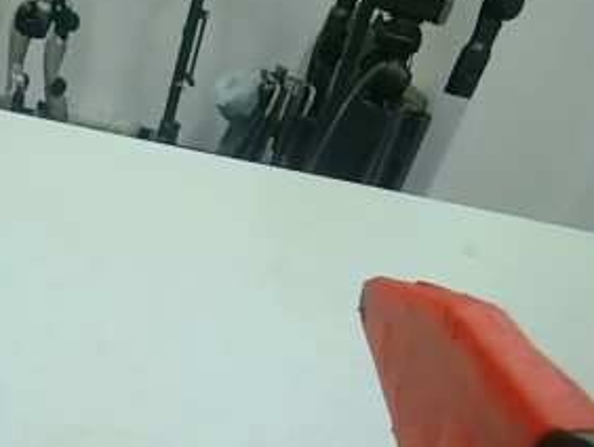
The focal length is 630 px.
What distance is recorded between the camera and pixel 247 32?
8.592ft

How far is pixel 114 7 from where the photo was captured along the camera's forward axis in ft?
8.05

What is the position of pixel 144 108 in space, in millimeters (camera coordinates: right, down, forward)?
(-602, -460, 2585)

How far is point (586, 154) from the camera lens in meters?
2.71

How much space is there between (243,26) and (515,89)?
0.99 meters

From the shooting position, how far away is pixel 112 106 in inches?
100.89

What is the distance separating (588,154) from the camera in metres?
2.71

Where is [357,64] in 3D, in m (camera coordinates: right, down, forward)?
(0.138, -0.393, 1.802)

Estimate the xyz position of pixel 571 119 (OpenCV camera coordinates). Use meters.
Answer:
(0.946, -0.344, 2.667)

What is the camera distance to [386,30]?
1.72 metres

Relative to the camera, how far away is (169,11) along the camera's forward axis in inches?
98.18

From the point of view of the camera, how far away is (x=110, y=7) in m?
2.45

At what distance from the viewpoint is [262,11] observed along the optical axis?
8.557ft

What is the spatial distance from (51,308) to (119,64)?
7.635 feet
